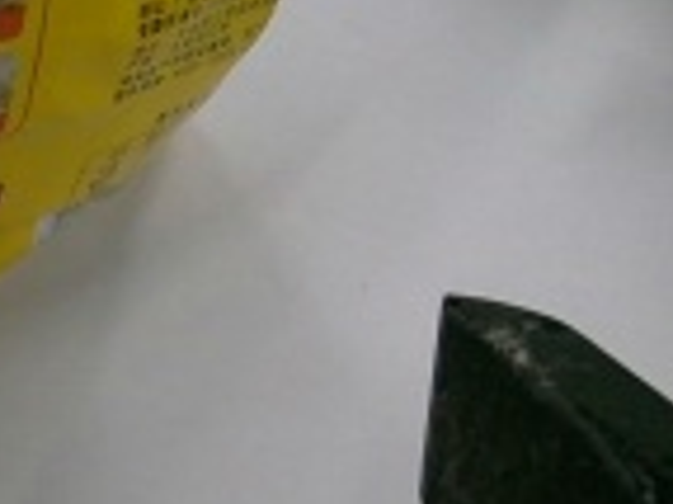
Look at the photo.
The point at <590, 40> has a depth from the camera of 29.7 cm.
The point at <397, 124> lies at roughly 24.6 cm from the camera.
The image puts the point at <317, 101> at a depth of 23.8 cm.
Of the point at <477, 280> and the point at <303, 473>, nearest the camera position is the point at <303, 473>.
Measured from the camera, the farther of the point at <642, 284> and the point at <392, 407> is the point at <642, 284>.
